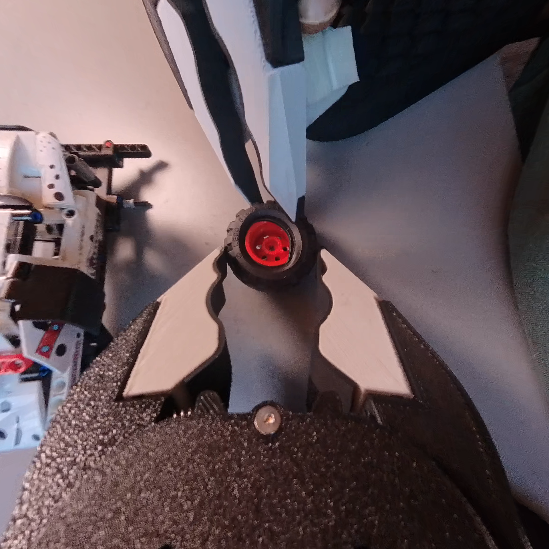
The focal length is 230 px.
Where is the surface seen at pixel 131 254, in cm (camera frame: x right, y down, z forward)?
(-11.9, -1.7, 19.1)

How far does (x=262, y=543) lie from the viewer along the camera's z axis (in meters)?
0.037

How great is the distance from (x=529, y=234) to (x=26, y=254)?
0.814 feet

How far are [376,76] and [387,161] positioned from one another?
5.1 centimetres

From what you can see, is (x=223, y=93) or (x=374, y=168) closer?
(x=223, y=93)

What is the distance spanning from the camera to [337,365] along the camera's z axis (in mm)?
68

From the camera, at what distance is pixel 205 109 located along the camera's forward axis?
0.119 m

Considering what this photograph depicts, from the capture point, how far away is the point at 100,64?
0.753 ft

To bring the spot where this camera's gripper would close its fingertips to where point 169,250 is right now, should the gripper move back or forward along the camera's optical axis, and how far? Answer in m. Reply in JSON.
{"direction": "forward", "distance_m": 0.031}

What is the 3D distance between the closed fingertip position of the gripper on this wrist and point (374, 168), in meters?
0.089

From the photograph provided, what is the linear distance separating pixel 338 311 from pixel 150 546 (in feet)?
0.243

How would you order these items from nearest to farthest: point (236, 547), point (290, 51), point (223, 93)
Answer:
1. point (236, 547)
2. point (290, 51)
3. point (223, 93)

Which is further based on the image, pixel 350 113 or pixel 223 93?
pixel 350 113

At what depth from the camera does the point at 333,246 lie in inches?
6.11

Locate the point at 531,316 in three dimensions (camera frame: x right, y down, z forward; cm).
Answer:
(13.8, 2.2, 12.3)

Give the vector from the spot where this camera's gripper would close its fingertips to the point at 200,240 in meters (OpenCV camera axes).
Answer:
(-0.057, -0.012, 0.026)

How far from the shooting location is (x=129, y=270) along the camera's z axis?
0.621 feet

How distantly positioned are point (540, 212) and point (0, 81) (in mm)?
505

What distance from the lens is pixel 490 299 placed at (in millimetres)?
130

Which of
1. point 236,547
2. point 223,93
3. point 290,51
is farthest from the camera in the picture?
point 223,93

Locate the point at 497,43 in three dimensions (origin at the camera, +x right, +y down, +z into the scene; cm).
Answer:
(13.8, -14.3, 14.3)

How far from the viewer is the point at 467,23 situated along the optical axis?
0.136 meters

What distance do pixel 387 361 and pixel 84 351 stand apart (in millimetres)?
174

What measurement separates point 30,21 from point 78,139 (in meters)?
0.188

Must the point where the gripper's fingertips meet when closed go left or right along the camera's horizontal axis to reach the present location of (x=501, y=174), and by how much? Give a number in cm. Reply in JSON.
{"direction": "right", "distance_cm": 13.6}

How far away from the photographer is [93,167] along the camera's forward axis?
18.4 cm
